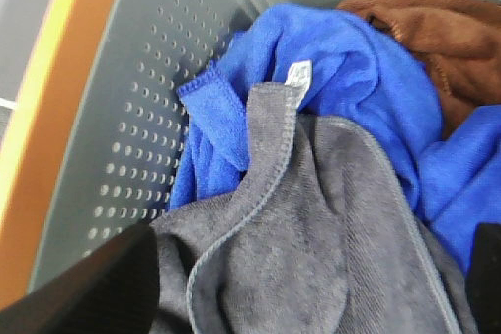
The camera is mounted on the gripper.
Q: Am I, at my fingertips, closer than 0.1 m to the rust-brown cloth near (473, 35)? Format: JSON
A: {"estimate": false}
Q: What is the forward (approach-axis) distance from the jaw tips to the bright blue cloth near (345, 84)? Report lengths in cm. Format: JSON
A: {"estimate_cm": 17.9}
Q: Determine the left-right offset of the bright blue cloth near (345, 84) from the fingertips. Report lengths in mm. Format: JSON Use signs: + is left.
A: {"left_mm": -22}
